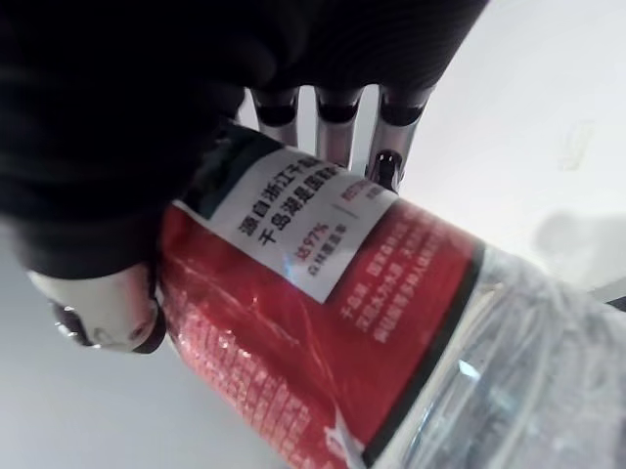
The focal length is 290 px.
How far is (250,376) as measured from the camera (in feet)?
0.220

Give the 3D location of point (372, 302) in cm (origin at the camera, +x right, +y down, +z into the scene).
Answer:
(1.5, 1.2, 6.3)

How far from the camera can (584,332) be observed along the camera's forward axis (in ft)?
0.198

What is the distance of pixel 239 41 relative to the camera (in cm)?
4.4

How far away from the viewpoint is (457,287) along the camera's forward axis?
0.063m

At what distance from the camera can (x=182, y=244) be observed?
2.87 inches

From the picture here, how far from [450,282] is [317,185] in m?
0.038

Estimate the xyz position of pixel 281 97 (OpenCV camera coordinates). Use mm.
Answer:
(-9, -57, 113)

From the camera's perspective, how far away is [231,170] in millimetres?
76

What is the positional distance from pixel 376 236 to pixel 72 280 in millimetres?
66

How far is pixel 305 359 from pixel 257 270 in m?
0.022

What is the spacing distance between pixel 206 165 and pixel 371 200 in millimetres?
43

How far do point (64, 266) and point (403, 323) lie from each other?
6.9cm

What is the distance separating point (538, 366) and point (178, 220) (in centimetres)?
8.6

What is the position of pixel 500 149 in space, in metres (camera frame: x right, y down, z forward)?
(0.241, -0.117, 0.361)

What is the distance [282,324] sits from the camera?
65 millimetres

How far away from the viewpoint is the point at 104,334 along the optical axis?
78mm

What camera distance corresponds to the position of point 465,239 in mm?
70
